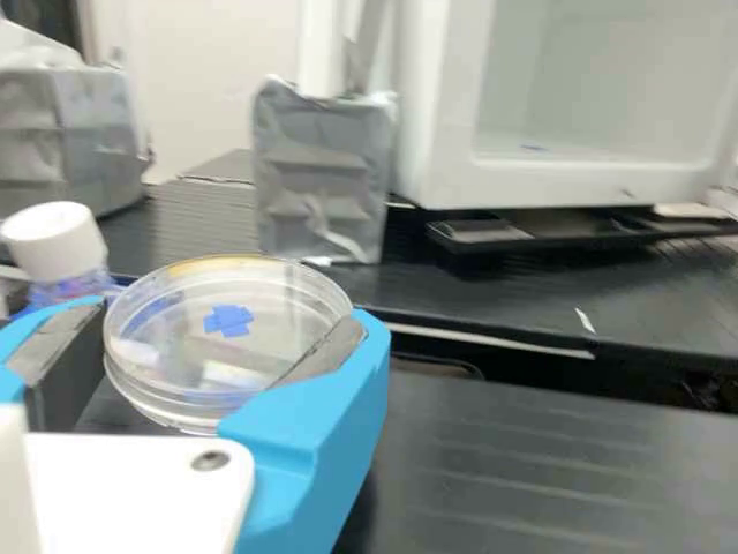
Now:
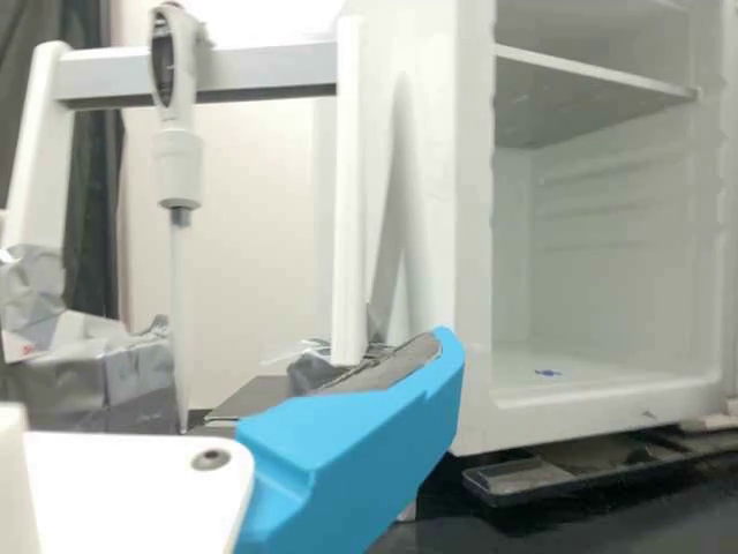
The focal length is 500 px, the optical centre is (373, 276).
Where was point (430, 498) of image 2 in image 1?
[395, 249]
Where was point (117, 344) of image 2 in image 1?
[65, 62]
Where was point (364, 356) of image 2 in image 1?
[339, 97]
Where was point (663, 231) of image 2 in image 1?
out of view
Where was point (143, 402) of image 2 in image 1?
[102, 132]
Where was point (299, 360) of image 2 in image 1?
[264, 88]
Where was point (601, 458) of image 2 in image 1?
[567, 228]
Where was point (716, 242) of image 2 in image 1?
out of view
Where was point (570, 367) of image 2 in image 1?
[558, 146]
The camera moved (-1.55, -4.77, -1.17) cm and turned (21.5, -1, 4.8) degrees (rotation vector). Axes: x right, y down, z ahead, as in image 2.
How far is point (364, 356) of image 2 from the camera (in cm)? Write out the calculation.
Same point in image 1: (339, 97)
Lens distortion: small
Corrected for the turn = (339, 97) rotated by (-21.5, 1, -4.8) degrees = (343, 294)
Disparity in y = 294 − 356 = -62 px
Pixels from centre = 294 − 276 = 18 px
Depth = (focal length × move down − pixels from centre × move ahead) ÷ disparity = (500 × (-4.77) − 18 × (-1.17)) ÷ (-62) = (-2385 − (-21.06)) ÷ (-62) = -2363.94 ÷ (-62) = 38.1 cm
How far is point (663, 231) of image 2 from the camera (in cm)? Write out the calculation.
Same point in image 1: out of view, so can't triangulate
Depth ≈ 55.8 cm
